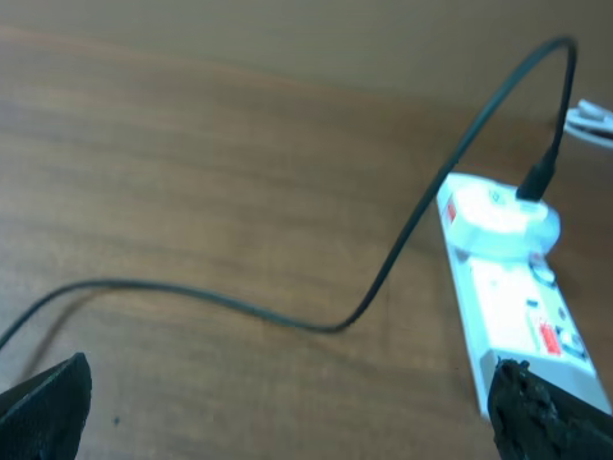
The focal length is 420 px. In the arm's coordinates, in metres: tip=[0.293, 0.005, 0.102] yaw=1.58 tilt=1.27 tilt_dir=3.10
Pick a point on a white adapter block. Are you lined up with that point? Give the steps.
White adapter block: at (517, 321)
Spot straight below the gripper: below the picture
Offset right in the picture ≈ 0.148 m
Offset up in the picture ≈ 0.096 m
Picture right, in the arm's axes = (cos(yaw), sin(yaw)) = (cos(1.58), sin(1.58)) = (-0.009, 1.000)
Picture up, in the arm's axes = (-sin(yaw), cos(yaw)) = (-1.000, -0.009)
Move = offset right · picture right + offset up · picture up = 0.148 · (-0.009, 1.000) + 0.096 · (-1.000, -0.009) = (-0.097, 0.147) m
New position = tip + move = (0.293, 0.005) + (-0.097, 0.147) = (0.196, 0.152) m
Distance to move = √((-0.097)² + 0.147²) = 0.176 m
Lined up (within 0.02 m)? 0.176 ≥ 0.02, so no
